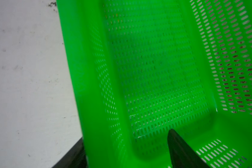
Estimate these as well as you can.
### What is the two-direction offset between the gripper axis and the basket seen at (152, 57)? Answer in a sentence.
Lining the jaws up with the basket seen at (152, 57) requires a translation of 1.6 in right and 1.2 in up.

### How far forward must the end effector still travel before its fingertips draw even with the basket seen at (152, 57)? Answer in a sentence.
The remaining forward travel before the fingers are even with the basket seen at (152, 57) is 4.7 in.

